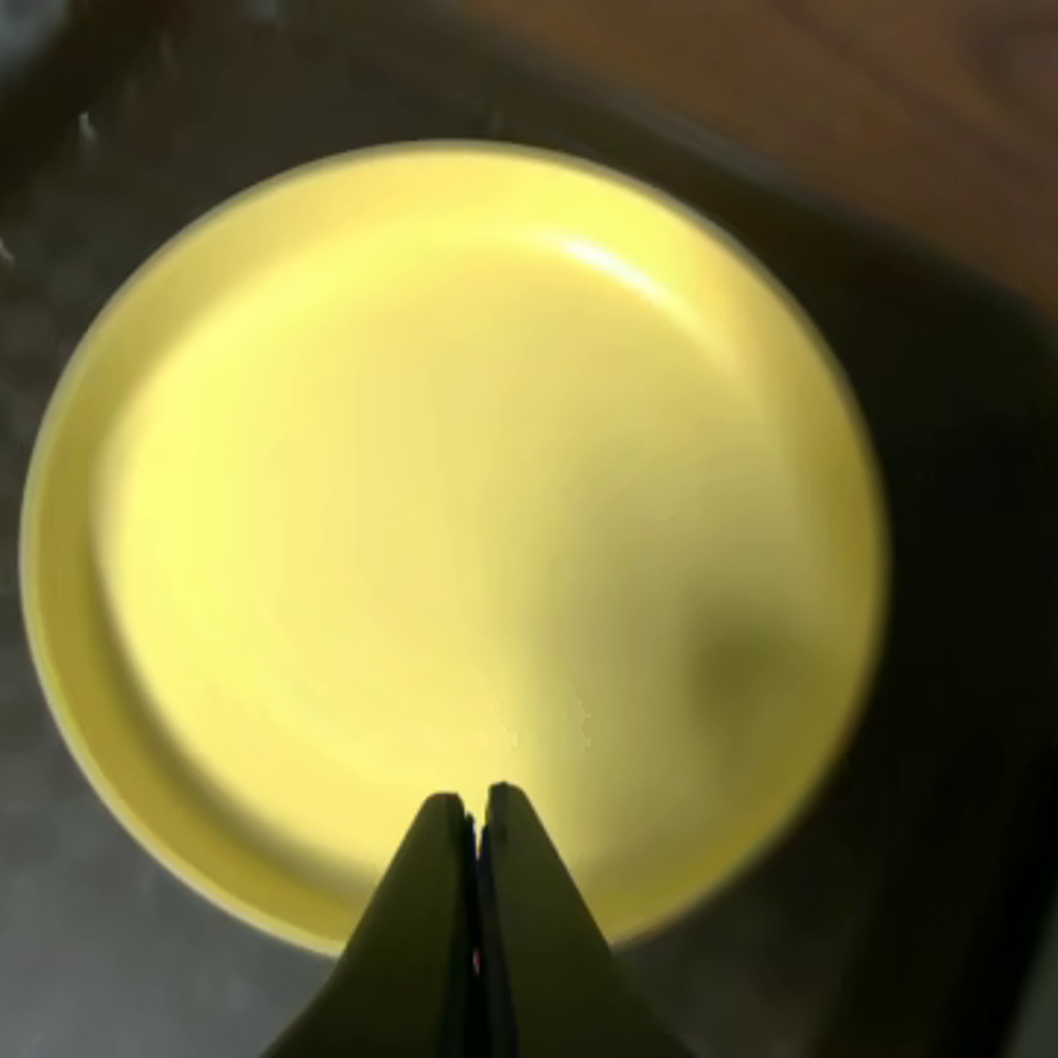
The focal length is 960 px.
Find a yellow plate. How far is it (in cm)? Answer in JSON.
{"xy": [454, 530], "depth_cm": 22.5}
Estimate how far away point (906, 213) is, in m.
0.26
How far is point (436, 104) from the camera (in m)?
0.27
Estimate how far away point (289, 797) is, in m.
0.21
